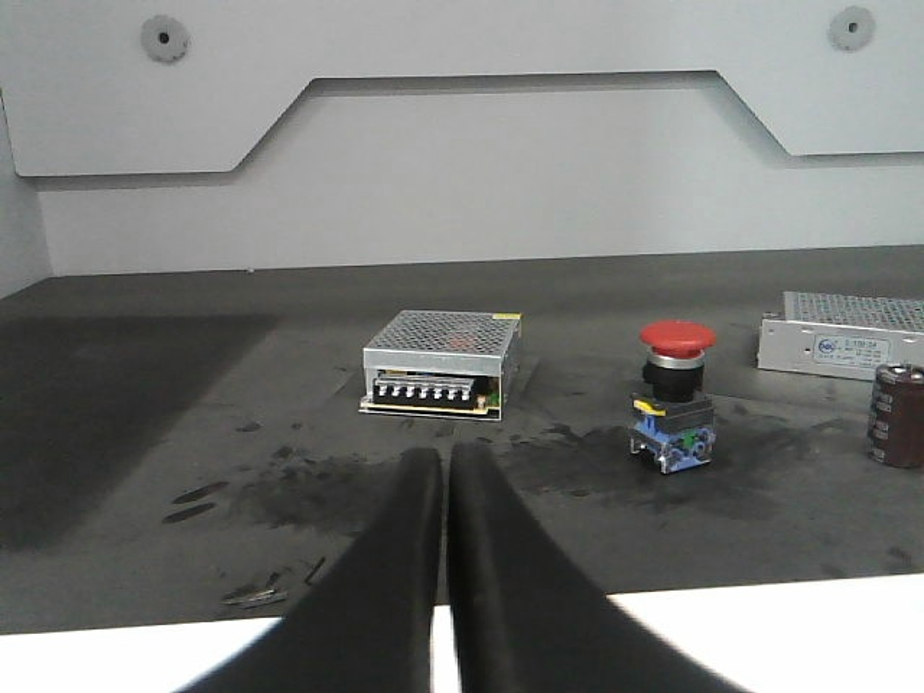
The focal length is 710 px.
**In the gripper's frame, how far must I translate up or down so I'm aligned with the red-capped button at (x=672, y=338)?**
80 mm down

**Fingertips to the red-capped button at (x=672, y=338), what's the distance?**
287 mm

